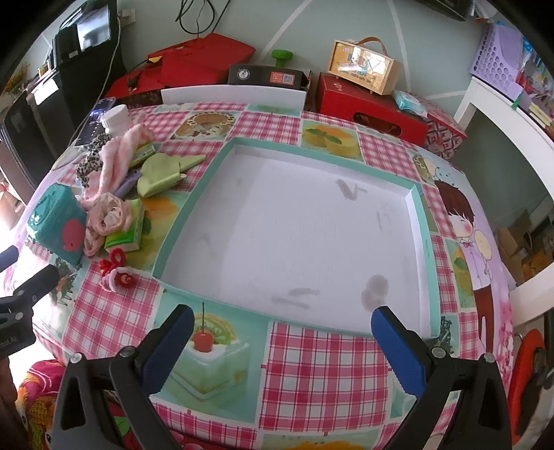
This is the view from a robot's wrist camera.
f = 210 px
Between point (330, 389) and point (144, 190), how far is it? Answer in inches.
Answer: 12.2 inches.
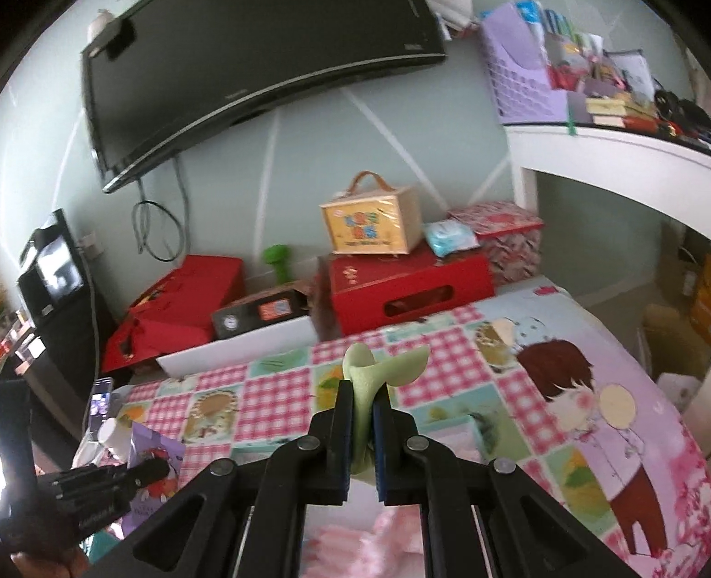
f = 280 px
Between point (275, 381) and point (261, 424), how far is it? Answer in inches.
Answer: 3.3 inches.
